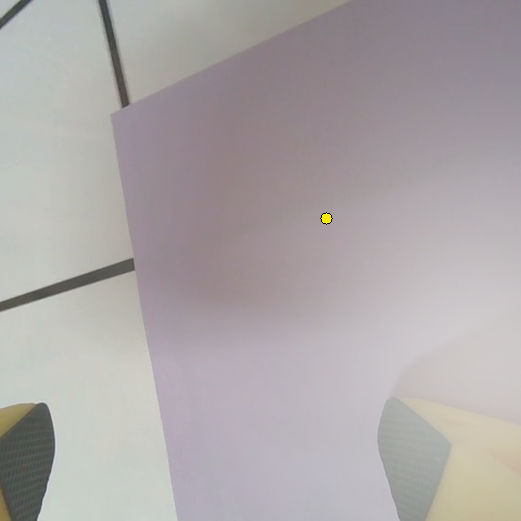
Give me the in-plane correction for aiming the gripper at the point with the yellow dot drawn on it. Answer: right by 25 millimetres, up by 38 millimetres
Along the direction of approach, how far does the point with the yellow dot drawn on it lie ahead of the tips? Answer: 25 millimetres
